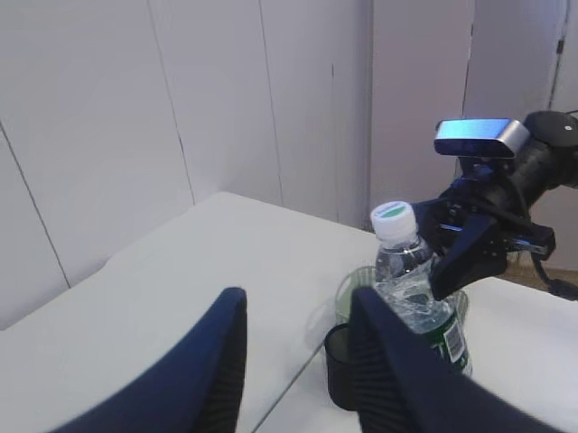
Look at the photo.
Along the viewing direction, how far away is the bottle at (411,280), in inches? Leave out the unit.
14.3
Am I right that the spot at (135,68) is closer to the camera than the spot at (351,277), or not? True or false?
false
How far back from the lens is the spot at (345,238), in inches? Leave out the unit.
43.3
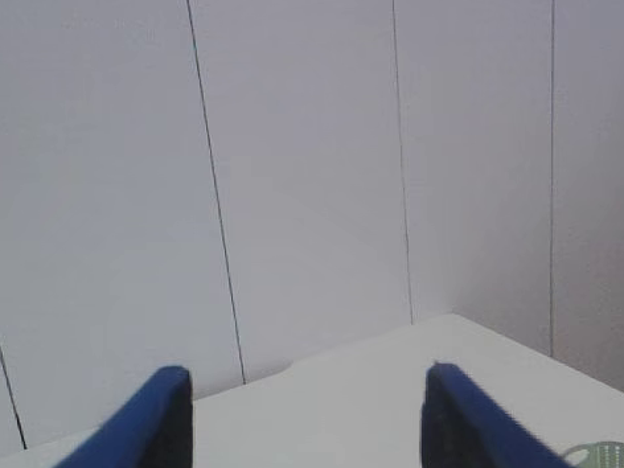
Along the viewing direction, how far away is the spot at (212,279), in inches? Leave out the unit.
47.1
Am I right that the spot at (258,216) is closer to the camera than the spot at (77,81), or not? True or false?
false
How far back from the lens is the spot at (448,27), in inches? Leave out the unit.
51.0
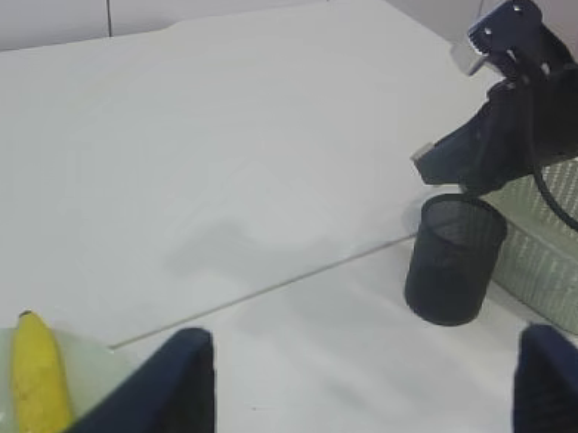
Along the viewing direction, how far away is the spot at (529,256), in inches? Leave out the unit.
27.3
Am I right that the spot at (512,373) is closer to the camera than the spot at (87,154), or not? True or false?
true
How far back from the lens is the spot at (163,70), in inches? Leave out the unit.
41.6
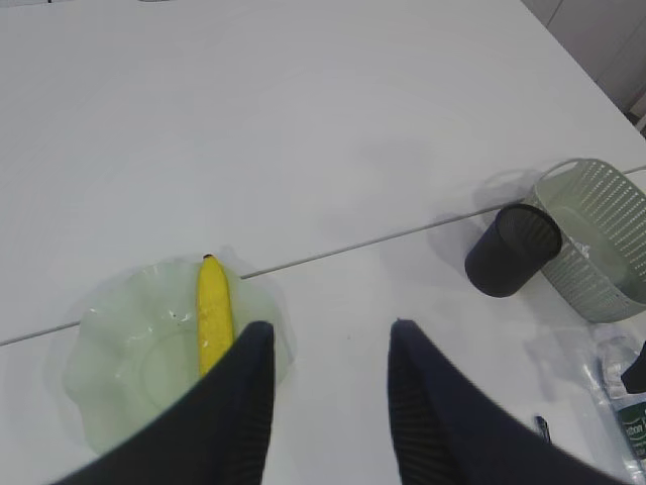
Along the viewing direction, how far away is the pen holder at (510,265), in inches? Leave out the unit.
23.7
Am I right that the spot at (349,65) is closer to the camera than the plate at (122,375), or not? True or false?
false
How far back from the lens is the spot at (393,45), in inches? Leave out the unit.
36.8
